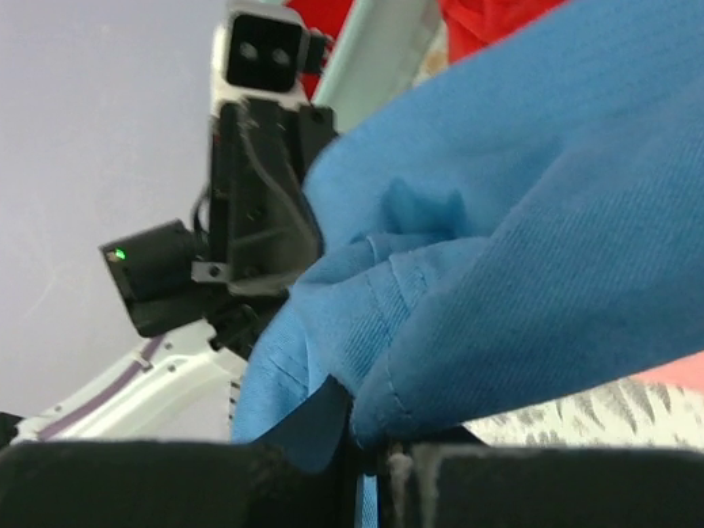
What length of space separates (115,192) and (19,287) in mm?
187

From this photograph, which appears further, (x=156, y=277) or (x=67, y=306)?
(x=67, y=306)

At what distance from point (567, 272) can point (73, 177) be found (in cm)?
82.0

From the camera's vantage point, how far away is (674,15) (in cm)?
13.5

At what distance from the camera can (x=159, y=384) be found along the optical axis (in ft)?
1.324

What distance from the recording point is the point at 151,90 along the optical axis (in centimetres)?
83.6

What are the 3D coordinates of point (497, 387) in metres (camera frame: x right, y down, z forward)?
(0.026, 0.022, 0.093)

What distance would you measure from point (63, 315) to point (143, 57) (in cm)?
40.5

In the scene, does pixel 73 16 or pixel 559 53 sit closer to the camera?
pixel 559 53

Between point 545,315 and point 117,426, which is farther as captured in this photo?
point 117,426

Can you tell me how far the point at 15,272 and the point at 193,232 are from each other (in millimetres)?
541

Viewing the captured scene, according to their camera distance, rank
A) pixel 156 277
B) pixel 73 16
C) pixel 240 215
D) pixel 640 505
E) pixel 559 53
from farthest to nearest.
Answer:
pixel 73 16 > pixel 156 277 > pixel 240 215 > pixel 559 53 > pixel 640 505

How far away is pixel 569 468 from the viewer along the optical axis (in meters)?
0.032

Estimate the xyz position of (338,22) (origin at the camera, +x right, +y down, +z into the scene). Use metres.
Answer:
(-0.018, -0.337, 0.744)

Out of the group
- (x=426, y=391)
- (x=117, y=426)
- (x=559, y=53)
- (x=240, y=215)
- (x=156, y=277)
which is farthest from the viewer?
(x=117, y=426)

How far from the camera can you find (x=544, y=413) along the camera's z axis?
54.7 centimetres

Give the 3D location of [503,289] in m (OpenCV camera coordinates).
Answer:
(0.028, 0.005, 0.098)

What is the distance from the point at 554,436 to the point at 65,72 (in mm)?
787

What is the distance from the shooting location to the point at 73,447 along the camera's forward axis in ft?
0.116

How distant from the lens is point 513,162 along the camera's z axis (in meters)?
0.152

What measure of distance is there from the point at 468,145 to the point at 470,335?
88mm

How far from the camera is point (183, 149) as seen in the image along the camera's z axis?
87.9cm

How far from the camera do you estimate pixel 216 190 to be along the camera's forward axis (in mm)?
281
